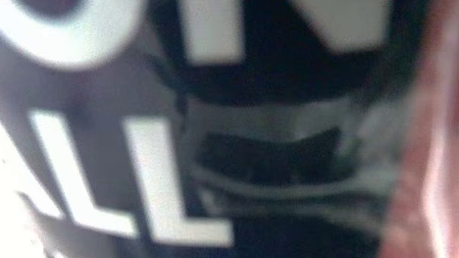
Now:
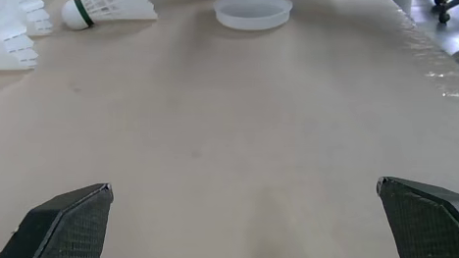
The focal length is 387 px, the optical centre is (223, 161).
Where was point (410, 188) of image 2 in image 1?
on the gripper
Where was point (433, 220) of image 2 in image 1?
on the gripper
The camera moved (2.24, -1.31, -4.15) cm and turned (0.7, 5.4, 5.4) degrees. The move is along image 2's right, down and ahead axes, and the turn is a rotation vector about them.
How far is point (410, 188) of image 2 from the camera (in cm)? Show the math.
In image 1: it moves with the camera, so can't triangulate
Depth ~ 8.7 cm
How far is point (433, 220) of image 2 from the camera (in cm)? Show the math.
In image 1: it moves with the camera, so can't triangulate
Depth ~ 7.7 cm
